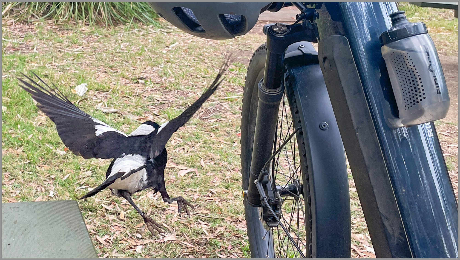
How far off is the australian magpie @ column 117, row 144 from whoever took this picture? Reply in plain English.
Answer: Maybe 126.5 cm.
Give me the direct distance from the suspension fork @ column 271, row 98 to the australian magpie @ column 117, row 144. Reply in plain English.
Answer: Straight line: 38.8 cm.
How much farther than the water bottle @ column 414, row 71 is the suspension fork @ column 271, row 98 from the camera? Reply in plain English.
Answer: The gap is 40.7 cm.
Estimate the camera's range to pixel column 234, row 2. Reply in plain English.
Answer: About 105.0 cm.
